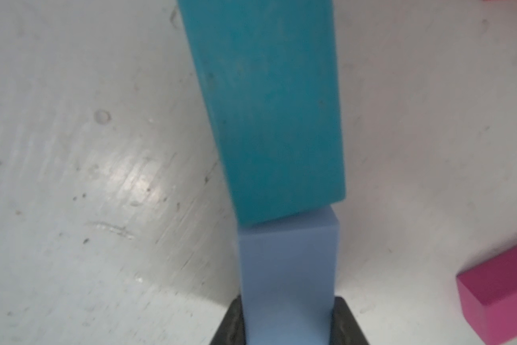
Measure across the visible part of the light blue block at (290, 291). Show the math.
Actual size ≈ 2.7 cm
Opposite edges: (241, 294), (334, 289)
Apparent size = sqrt((334 - 241)^2 + (294 - 289)^2) = 93 px
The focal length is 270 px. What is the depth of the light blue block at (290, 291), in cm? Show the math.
Distance = focal length * actual size / apparent size = 270 * 2.7 / 93 = 7.8 cm
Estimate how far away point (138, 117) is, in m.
0.067
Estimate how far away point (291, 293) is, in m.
0.078
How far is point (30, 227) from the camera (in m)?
0.073
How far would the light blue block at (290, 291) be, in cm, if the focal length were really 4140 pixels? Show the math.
Distance = focal length * actual size / apparent size = 4140 * 2.7 / 93 = 120.2 cm
